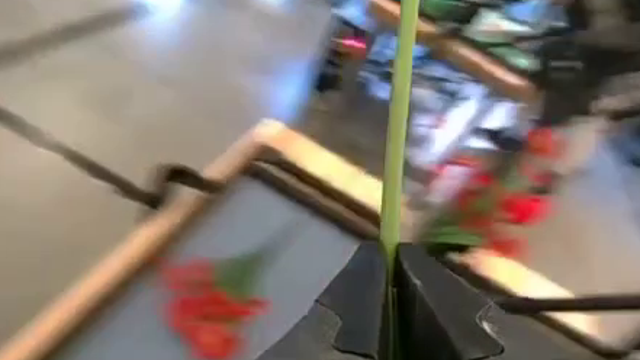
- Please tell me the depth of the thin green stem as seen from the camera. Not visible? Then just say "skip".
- 9.6 cm
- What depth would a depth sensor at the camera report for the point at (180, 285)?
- 62.4 cm
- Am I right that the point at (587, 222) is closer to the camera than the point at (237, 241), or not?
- no
